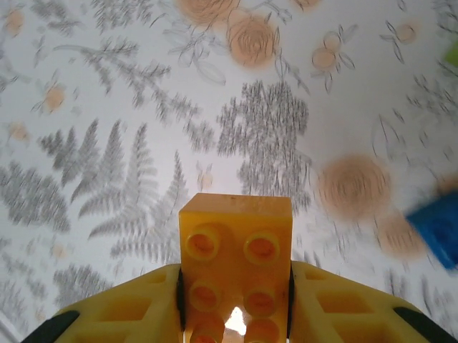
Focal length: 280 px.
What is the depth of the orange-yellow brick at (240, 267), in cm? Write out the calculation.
Physical size ~ 3.1 cm
Edge pixels: (182, 267), (289, 268)
Apparent size = sqrt((289 - 182)**2 + (268 - 267)**2) = 107 px
Distance = focal length * physical size / apparent size = 280 * 3.1 / 107 = 8.1 cm
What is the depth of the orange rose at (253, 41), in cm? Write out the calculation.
Physical size ~ 3.1 cm
Edge pixels: (227, 32), (276, 49)
Apparent size = sqrt((276 - 227)**2 + (49 - 32)**2) = 52 px
Distance = focal length * physical size / apparent size = 280 * 3.1 / 52 = 16.7 cm
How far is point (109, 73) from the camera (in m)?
0.187
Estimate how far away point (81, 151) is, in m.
0.203
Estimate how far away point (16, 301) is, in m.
0.249
